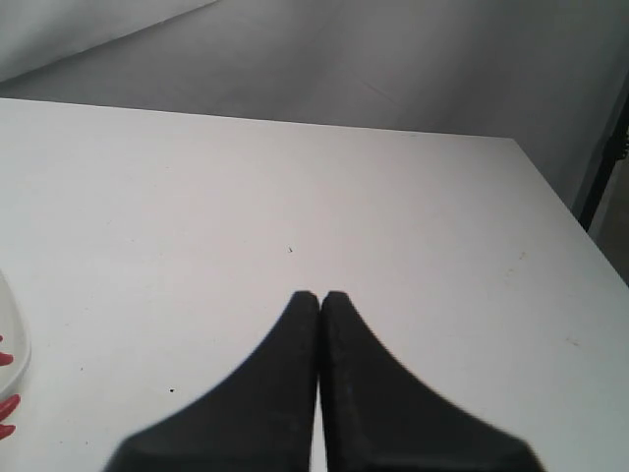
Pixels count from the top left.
- Does the surface at (562, 95) appear closer to the camera than the surface at (521, 311) in this picture?
A: No
B: Yes
- A
- Could you estimate how far the surface at (180, 191) is from the camera?
A: 17.1 cm
B: 29.3 cm
C: 50.2 cm
- C
- Checking: how far is the surface at (140, 205) from my camera right now?
A: 32.8 cm
B: 47.6 cm
C: 100.2 cm
D: 69.1 cm
- B
- Depth check: is the surface at (474, 212) in front of the surface at (576, 316) from the camera's point of view?
A: Yes
B: No
- B
- From the camera's point of view, is the surface at (524, 286) more than 20 cm away?
A: No
B: Yes
- B
